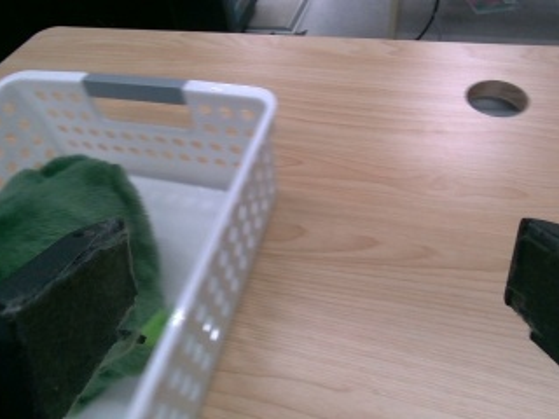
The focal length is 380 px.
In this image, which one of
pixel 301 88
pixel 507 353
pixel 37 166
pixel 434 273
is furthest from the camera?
pixel 301 88

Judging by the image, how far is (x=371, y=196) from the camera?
27.3cm

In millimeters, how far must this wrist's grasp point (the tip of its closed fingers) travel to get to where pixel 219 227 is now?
72

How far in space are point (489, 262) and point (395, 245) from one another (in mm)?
57

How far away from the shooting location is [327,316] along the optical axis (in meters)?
0.225

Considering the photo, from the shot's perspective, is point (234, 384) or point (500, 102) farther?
point (500, 102)

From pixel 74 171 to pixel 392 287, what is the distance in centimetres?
19.6

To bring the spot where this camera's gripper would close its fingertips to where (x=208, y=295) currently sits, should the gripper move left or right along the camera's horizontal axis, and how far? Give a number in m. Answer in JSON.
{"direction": "left", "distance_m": 0.045}

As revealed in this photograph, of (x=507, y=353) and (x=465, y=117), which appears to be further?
(x=465, y=117)

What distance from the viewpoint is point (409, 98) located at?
331mm

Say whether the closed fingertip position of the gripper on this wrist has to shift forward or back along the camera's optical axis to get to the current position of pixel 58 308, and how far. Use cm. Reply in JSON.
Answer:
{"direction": "back", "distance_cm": 4.8}

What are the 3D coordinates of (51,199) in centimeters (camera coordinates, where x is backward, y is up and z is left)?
(-20.1, 0.5, 12.0)

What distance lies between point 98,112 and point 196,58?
169 millimetres

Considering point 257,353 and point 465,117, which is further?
point 465,117

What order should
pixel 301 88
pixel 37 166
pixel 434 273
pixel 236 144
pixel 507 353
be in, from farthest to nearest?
1. pixel 301 88
2. pixel 37 166
3. pixel 236 144
4. pixel 434 273
5. pixel 507 353

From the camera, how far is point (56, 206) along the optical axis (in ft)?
0.658

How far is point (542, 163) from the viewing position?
0.271 m

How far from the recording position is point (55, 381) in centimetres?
6.3

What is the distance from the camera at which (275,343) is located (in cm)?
22.0

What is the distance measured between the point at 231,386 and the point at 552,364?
171 mm

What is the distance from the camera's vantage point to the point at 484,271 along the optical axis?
22.8 centimetres

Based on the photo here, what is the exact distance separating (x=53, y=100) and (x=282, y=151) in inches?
6.83

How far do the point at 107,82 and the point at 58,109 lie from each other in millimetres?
57

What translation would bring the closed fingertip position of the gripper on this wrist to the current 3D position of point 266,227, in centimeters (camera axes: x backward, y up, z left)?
(-15.6, -0.7, 2.0)

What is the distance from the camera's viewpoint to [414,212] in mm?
260

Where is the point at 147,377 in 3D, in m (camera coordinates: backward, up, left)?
(-0.144, -0.064, 0.050)

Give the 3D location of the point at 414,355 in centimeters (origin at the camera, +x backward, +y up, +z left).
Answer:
(-20.6, -8.0, -7.4)
